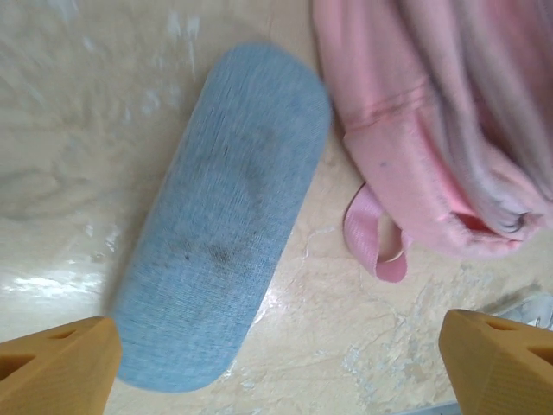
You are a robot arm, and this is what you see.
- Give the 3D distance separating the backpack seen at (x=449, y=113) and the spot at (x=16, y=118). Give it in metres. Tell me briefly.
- The backpack seen at (x=449, y=113) and the spot at (x=16, y=118) sit about 0.180 meters from each other.
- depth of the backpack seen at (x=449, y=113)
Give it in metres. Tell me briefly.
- The backpack seen at (x=449, y=113) has a depth from the camera of 0.154 meters.
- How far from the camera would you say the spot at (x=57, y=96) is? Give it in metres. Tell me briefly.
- The spot at (x=57, y=96) sits 0.131 meters from the camera.
